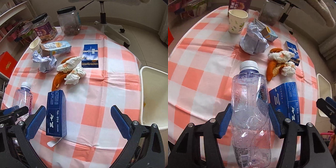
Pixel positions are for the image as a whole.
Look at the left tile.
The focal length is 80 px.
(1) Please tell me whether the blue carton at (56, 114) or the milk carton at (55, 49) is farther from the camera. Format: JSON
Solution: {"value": "milk carton"}
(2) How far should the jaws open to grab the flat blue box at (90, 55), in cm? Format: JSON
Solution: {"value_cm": 5.3}
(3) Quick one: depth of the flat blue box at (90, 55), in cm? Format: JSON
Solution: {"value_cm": 26.0}
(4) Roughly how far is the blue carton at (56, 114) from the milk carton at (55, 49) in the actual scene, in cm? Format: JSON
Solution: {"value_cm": 22.0}
